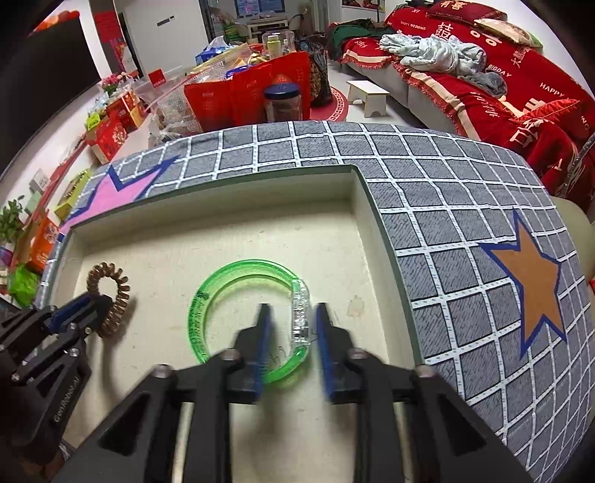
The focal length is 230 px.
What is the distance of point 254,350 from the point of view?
0.084m

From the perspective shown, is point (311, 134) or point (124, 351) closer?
point (124, 351)

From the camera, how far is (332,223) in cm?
16.6

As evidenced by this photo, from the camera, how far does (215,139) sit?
24.7 centimetres

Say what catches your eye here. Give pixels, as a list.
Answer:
- orange star (531, 290)

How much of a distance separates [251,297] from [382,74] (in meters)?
1.709

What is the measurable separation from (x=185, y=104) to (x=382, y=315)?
697 millimetres

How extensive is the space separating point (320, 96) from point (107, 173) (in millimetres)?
666

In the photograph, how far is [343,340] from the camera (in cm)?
8.8

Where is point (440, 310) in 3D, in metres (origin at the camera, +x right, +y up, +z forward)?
(0.101, -0.038, 0.127)

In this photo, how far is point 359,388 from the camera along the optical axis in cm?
6.4

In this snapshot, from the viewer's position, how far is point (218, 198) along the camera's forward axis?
162 millimetres

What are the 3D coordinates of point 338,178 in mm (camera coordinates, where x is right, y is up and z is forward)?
(34, 54, 155)

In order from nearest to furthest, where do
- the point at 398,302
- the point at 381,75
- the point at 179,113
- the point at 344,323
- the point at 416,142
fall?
the point at 398,302, the point at 344,323, the point at 416,142, the point at 179,113, the point at 381,75

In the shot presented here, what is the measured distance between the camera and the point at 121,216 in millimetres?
161

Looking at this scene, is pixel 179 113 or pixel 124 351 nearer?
pixel 124 351

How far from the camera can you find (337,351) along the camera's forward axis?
3.21 inches

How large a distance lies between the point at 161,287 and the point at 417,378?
167 mm
